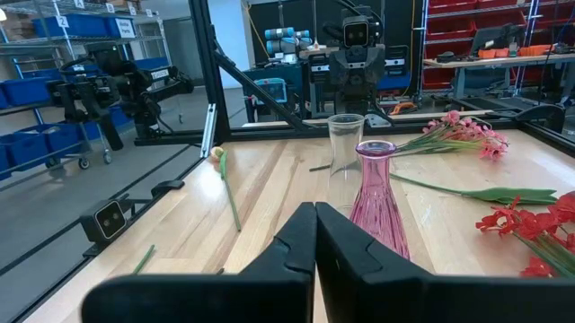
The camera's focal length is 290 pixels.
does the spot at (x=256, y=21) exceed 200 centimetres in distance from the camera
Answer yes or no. yes
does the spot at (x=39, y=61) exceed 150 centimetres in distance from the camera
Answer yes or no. yes
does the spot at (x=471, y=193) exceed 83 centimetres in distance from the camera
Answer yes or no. no
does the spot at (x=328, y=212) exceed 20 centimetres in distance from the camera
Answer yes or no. no
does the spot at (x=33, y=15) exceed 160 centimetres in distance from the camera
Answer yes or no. yes
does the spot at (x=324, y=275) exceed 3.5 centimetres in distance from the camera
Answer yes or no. yes
